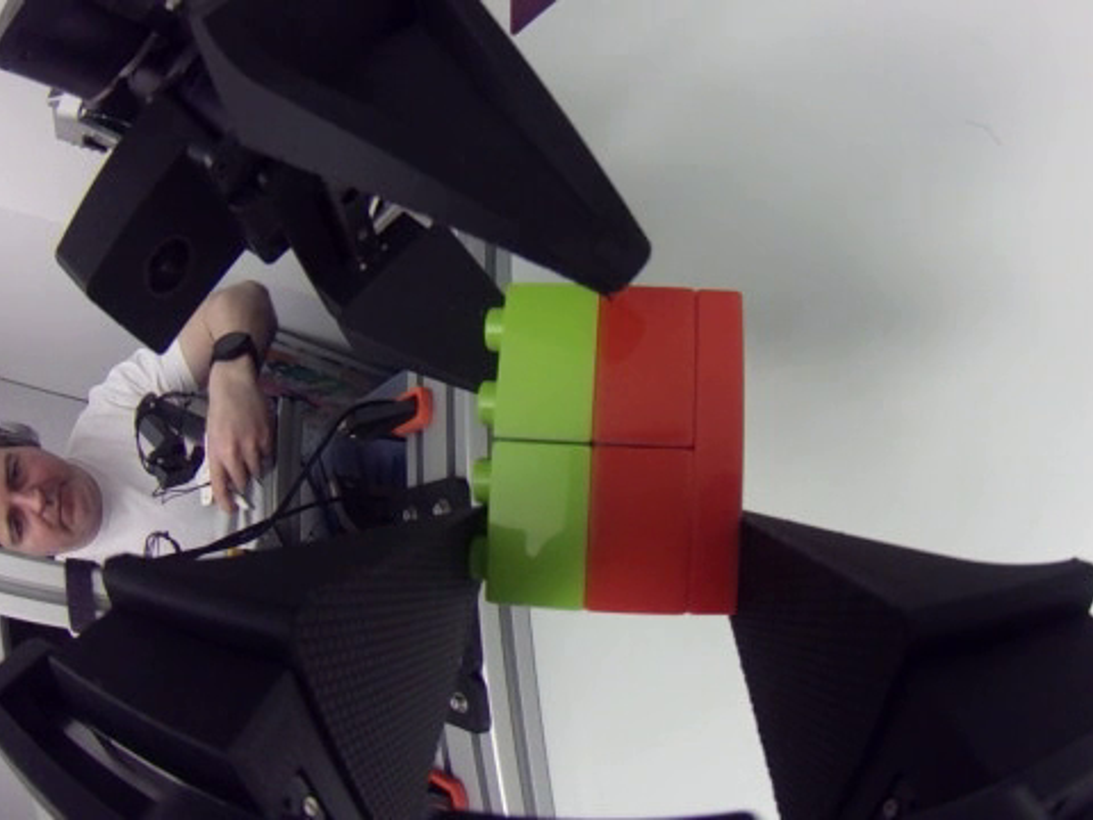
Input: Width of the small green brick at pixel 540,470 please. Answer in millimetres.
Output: About 21 millimetres.
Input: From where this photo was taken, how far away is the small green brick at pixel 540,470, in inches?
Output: About 4.3 inches.
